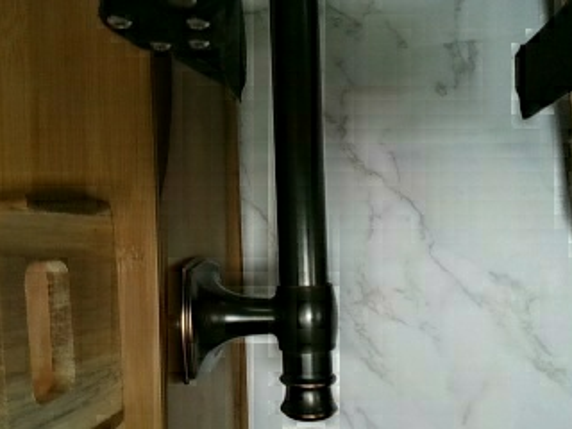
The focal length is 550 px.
Range to the spot at pixel 535,345?
a) 11.6 inches b) 24.0 inches
a
What's the depth of the spot at pixel 58,263 in this frame?
a) 1.7 inches b) 3.3 inches c) 0.8 inches d) 6.6 inches
d
I wonder if the long black bar handle located at 299,179 is further away from the camera than the spot at pixel 483,383.
a) No b) Yes
a
